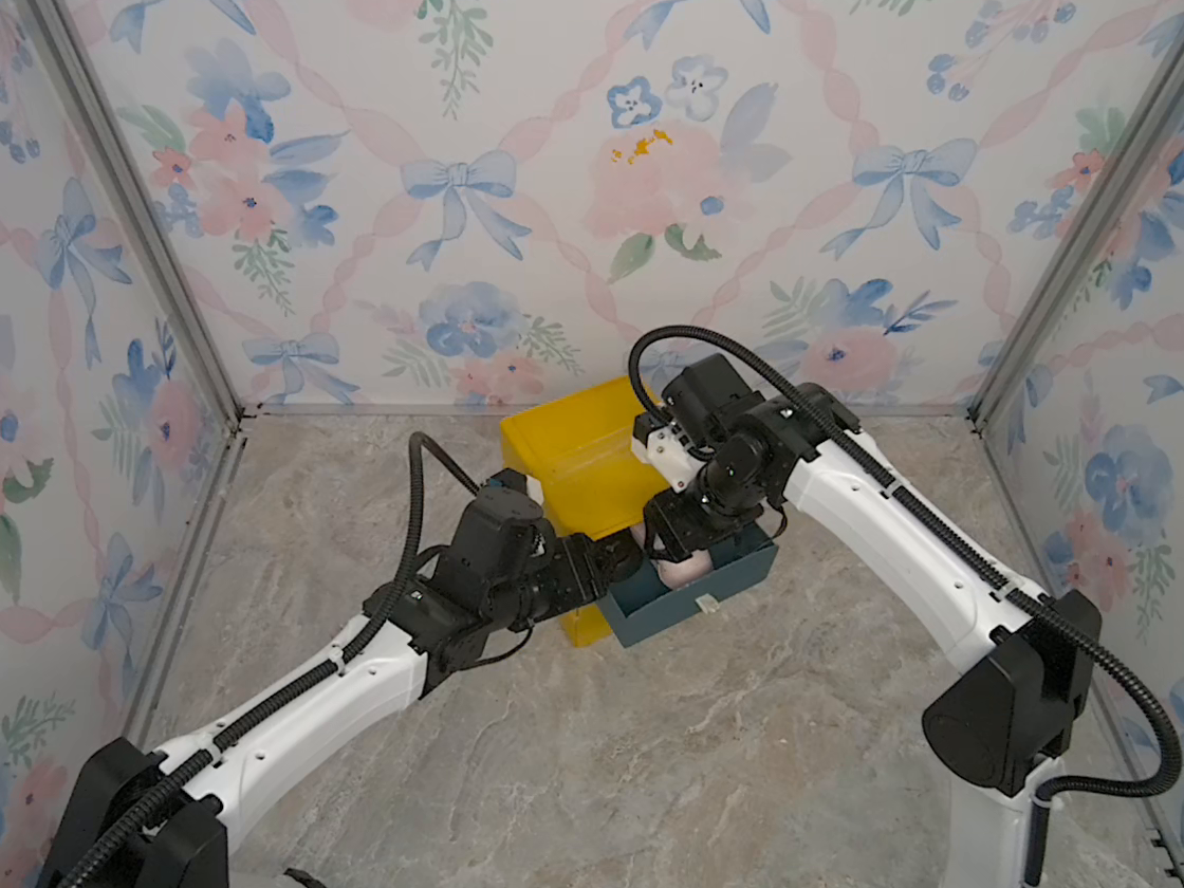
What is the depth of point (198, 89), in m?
0.892
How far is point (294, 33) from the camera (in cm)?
85.3
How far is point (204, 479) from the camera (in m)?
1.215
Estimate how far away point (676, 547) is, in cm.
74.9
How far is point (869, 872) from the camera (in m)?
0.822
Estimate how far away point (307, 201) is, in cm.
100.5
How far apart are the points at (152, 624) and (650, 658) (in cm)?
66.2
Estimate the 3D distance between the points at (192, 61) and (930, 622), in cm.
92.8
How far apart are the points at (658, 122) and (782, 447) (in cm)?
54.2
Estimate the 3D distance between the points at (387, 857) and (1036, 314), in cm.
109.1
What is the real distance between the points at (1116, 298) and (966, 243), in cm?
19.1
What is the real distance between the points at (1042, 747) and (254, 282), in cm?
104.9
